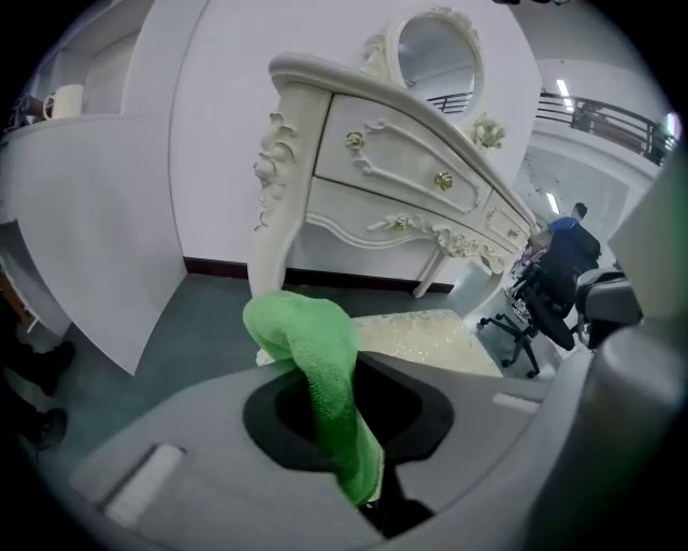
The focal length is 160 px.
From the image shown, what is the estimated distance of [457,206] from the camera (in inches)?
11.82

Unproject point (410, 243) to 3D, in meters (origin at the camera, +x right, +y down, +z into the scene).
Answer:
(0.385, -0.180, 0.923)

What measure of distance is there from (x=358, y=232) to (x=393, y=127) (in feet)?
0.55

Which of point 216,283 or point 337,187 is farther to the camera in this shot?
point 216,283

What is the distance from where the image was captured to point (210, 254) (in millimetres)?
699

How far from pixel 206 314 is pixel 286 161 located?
30.76 inches

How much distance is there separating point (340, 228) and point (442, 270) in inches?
46.17

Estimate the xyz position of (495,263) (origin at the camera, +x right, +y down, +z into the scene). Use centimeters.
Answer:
(54.8, -3.9, 47.1)

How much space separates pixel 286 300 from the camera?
0.333 ft

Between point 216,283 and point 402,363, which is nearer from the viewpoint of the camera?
point 402,363

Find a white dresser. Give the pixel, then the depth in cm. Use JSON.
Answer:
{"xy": [392, 166], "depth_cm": 20.6}

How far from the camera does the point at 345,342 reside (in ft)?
0.30

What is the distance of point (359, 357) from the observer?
0.309ft

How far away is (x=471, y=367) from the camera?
23.2 centimetres

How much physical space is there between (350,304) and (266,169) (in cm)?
83.1

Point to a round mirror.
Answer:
(436,48)

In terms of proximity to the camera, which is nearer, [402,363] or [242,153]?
[402,363]

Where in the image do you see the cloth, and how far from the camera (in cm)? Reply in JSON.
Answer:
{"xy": [319, 372], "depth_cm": 7.4}

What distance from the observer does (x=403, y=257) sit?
98.0 centimetres

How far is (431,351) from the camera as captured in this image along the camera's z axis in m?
0.24
